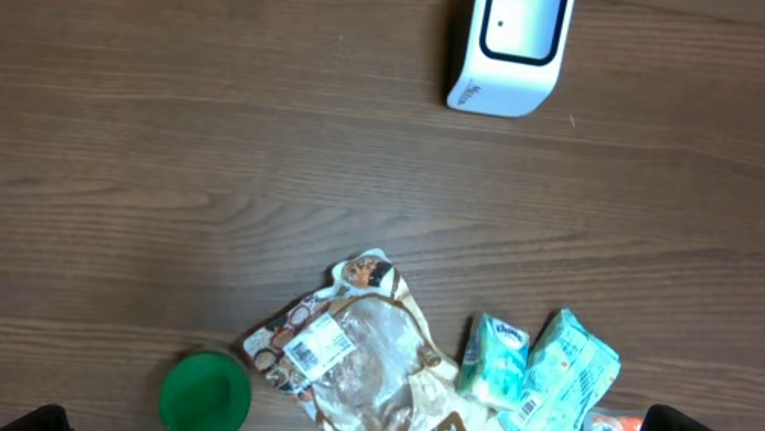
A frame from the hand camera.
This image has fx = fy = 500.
Do you think the teal packet at (x=495, y=360) or the green lid is closer to the camera? Answer in a sentence. Between the teal packet at (x=495, y=360) and the green lid, the one closer to the camera is the green lid.
Let me check the distance from the green lid at (x=204, y=398) to the teal packet at (x=495, y=360). [meters] Roughly is fine. Answer in a sentence. As the crow flies, the green lid at (x=204, y=398) to the teal packet at (x=495, y=360) is 0.25 metres.
Quick check: width of the teal packet at (x=495, y=360)? [meters] Roughly is fine. Tell me briefly. In reality, the teal packet at (x=495, y=360) is 0.05 metres wide.
